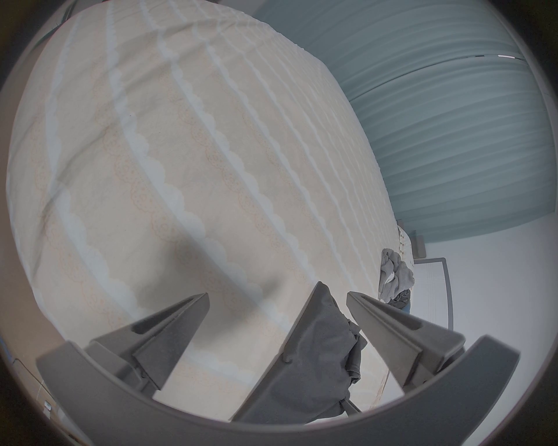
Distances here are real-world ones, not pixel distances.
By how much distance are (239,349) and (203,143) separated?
0.208m

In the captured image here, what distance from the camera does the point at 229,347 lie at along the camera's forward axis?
11.3 cm

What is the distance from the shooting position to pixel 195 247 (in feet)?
0.375

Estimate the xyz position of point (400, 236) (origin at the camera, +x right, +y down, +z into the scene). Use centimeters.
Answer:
(108.0, 11.3, 110.2)

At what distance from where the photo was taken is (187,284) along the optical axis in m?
0.104

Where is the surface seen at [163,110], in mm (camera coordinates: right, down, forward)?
(-113, -111, 102)

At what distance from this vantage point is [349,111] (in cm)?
71.8

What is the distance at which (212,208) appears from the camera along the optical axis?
0.130 meters

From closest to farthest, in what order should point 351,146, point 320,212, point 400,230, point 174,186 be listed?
point 174,186
point 320,212
point 351,146
point 400,230

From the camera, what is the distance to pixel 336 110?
487mm

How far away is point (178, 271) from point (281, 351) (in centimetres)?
15.4

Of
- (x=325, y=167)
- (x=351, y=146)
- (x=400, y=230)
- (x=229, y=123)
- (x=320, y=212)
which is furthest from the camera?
(x=400, y=230)

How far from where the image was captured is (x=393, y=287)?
1.419 feet

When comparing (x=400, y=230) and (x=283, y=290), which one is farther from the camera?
(x=400, y=230)

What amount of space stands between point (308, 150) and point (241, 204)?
18.3cm

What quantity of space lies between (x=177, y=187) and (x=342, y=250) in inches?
11.39

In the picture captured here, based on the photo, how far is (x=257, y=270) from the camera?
0.151 meters

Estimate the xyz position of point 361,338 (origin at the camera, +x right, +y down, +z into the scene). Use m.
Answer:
(0.205, 0.286, 0.287)

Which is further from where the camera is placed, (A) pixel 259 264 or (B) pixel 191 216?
(A) pixel 259 264

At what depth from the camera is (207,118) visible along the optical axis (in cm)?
13.5

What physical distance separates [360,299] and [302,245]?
131 millimetres

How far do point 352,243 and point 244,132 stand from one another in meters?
0.311

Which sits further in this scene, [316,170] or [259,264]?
[316,170]
